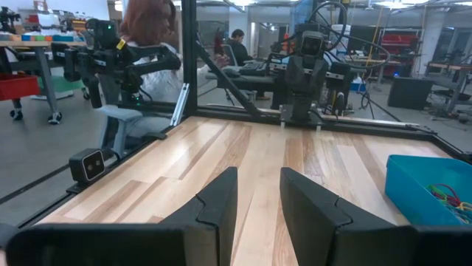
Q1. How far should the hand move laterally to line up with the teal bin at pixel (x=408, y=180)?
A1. 0.247 metres to the right.

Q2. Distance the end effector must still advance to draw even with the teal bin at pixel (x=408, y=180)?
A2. 0.212 metres.

